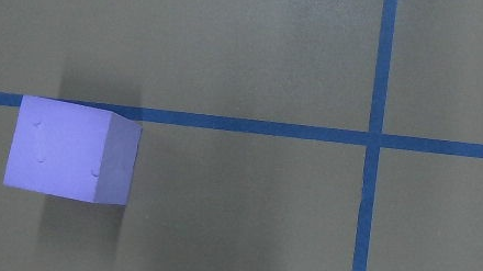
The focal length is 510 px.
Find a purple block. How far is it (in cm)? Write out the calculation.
Pixel: (72, 150)
Edge pixels: (14, 139), (133, 163)
Span in pixels = √((133 − 14)² + (163 − 139)²) = 121 px
Physical span ≈ 8.1 cm
Depth = focal length × physical span / span in pixels = 510 × 8.1 / 121 = 34.1 cm
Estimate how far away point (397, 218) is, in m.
0.371
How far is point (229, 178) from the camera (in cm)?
38.0
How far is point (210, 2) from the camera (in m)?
0.391
